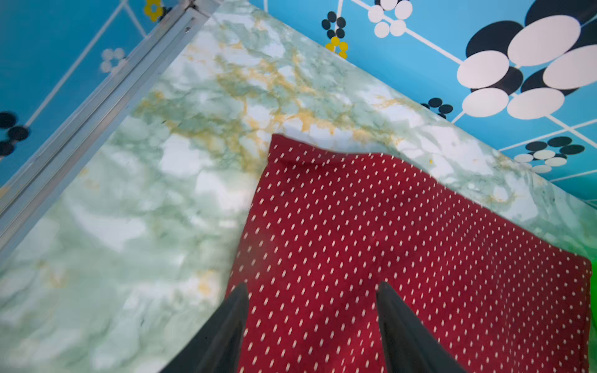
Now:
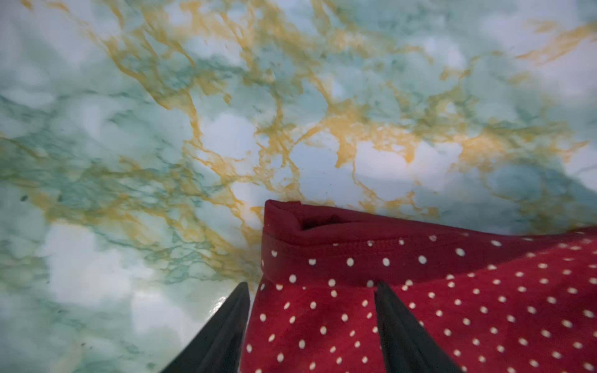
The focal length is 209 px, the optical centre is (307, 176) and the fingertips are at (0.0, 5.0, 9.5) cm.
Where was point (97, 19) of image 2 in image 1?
[215, 68]
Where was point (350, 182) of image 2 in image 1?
[307, 138]
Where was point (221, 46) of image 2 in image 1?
[260, 83]
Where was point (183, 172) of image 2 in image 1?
[236, 123]
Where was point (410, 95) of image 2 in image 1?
[331, 111]
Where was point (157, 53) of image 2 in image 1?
[235, 81]
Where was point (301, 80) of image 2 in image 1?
[289, 99]
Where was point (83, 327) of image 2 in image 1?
[170, 185]
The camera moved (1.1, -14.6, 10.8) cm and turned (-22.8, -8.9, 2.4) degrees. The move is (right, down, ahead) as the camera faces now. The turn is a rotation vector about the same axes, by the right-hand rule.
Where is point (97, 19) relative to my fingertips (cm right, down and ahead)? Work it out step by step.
Same point in image 1: (215, 68)
Lens distortion: small
With the camera's turn undone = (215, 68) rotated by (22.8, 8.9, -2.4) degrees = (219, -54)
Shift in x = 219 - 97 = 122 px
Pixels from centre = 219 - 307 = -88 px
Depth = (focal length * move right - pixels from centre * move ahead) / shift = (209 * 1.1 - (-88) * 10.8) / 122 = (229.9 - (-950.4)) / 122 = 1180.3 / 122 = 9.7 cm
Right of the camera: about -9.8 cm
Down from the camera: about -6.8 cm
Offset = (right, down, depth) - fingertips = (-9.8, -6.8, 9.7) - (0.0, 5.0, 9.5) = (-9.8, -11.8, 0.2) cm
Between the fingers? no
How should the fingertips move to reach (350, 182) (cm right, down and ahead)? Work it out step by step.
Same point in image 1: (307, 138)
Lens distortion: small
With the camera's turn undone = (307, 138) rotated by (22.8, 8.9, -2.4) degrees = (339, 38)
Shift in y = 38 - 182 = -144 px
Pixels from centre = 38 - 176 = -138 px
Depth = (focal length * move down - pixels from centre * move ahead) / shift = (209 * (-14.6) - (-138) * 10.8) / (-144) = (-3051.4 - (-1490.4)) / (-144) = -1561 / (-144) = 10.8 cm
Right of the camera = (x - centre x) * depth / focal length = (350 - 307) * 10.8 / 209 = 2.2 cm
Down from the camera = (y - centre y) * depth / focal length = (182 - 176) * 10.8 / 209 = 0.3 cm
Offset = (right, down, depth) - fingertips = (2.2, 0.3, 10.8) - (0.0, 5.0, 9.5) = (2.2, -4.7, 1.3) cm
Between the fingers? no
